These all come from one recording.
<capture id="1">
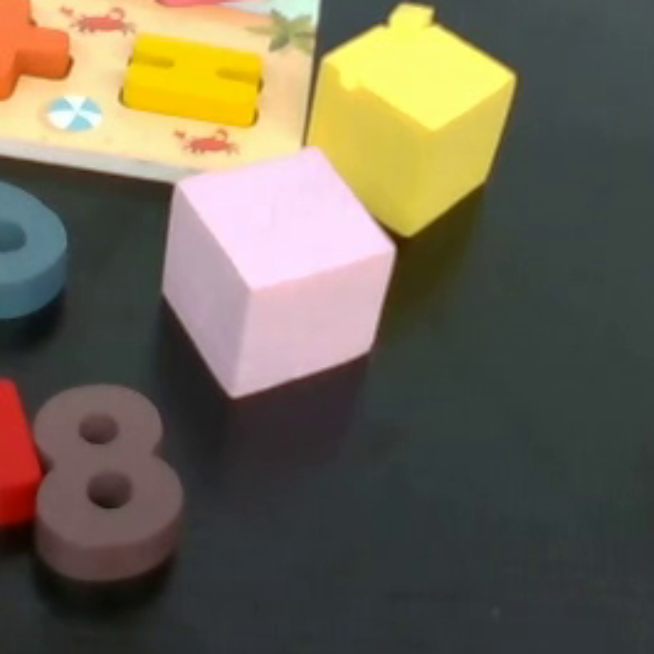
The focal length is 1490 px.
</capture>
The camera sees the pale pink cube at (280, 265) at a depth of 26.7 centimetres.
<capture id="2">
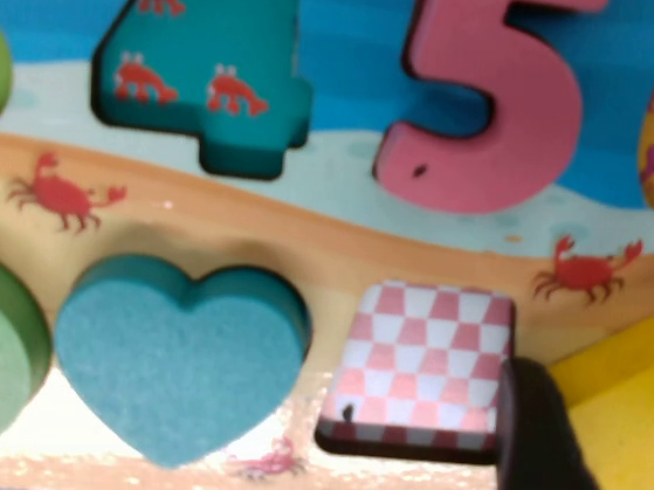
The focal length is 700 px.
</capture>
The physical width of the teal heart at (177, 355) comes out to 3.5 centimetres.
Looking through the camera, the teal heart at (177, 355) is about 10.8 centimetres away.
